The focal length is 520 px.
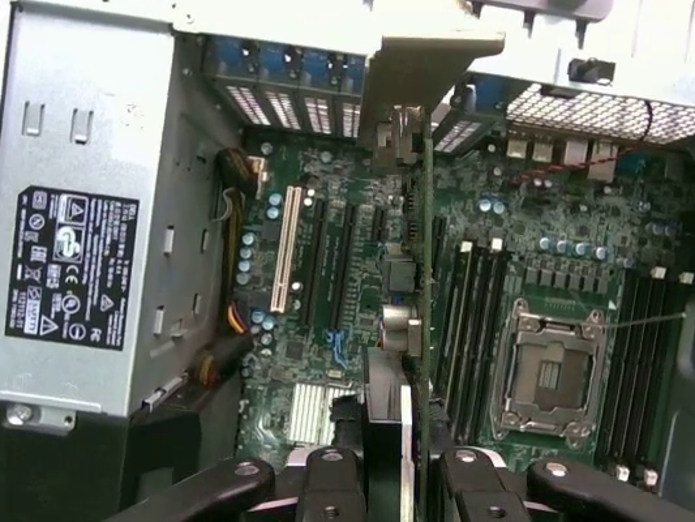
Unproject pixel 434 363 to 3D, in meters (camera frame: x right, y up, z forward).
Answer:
(0.062, -0.072, 0.361)

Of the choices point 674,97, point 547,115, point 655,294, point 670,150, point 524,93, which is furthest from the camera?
point 655,294

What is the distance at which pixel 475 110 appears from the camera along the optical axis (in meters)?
0.251

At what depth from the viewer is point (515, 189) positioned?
1.180ft

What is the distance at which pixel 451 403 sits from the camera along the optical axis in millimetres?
361

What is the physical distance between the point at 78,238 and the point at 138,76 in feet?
0.236

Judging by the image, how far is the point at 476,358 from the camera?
0.361 m

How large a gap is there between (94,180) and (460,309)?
0.243 meters

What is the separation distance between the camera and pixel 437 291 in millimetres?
360

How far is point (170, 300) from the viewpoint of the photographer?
0.848ft

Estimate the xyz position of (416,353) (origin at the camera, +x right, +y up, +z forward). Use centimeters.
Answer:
(1.8, -2.4, 13.3)

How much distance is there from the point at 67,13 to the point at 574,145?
11.42 inches

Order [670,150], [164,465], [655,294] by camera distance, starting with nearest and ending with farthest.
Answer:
[164,465] < [670,150] < [655,294]

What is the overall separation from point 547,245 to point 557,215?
0.079 ft

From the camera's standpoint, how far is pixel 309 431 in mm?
358

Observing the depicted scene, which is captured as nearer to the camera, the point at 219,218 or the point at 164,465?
the point at 164,465

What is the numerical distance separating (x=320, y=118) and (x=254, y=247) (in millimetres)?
103

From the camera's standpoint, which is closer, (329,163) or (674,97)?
(674,97)

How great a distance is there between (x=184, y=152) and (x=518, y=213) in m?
0.229

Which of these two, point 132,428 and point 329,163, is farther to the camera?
point 329,163

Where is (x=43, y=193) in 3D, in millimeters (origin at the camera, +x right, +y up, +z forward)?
(-127, 28, 216)

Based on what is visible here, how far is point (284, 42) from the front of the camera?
0.210 m

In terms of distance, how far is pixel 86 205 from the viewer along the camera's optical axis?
8.51 inches
